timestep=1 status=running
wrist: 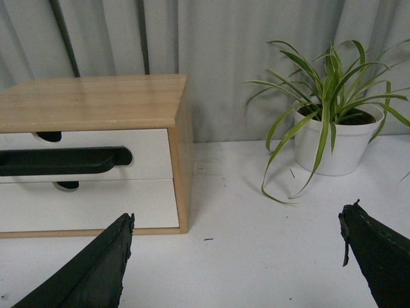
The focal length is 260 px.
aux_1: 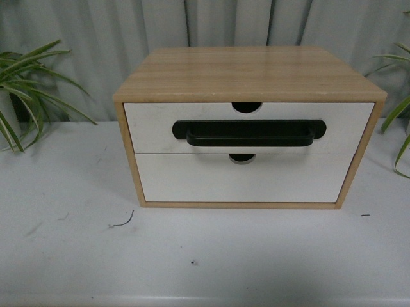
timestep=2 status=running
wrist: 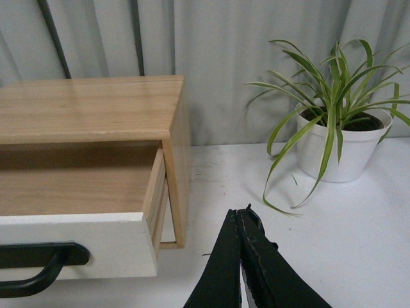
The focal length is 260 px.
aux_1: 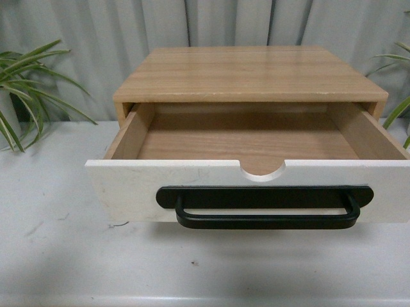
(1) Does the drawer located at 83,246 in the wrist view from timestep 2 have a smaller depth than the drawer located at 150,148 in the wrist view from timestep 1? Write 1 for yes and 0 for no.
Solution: 1
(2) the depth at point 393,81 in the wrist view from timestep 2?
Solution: ~55.6 centimeters.
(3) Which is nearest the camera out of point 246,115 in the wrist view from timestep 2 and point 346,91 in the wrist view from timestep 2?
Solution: Point 346,91 in the wrist view from timestep 2.
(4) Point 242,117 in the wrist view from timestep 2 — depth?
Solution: ~64.4 centimeters.
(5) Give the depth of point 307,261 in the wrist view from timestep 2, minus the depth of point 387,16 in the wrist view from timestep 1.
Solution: -15.6 centimeters.
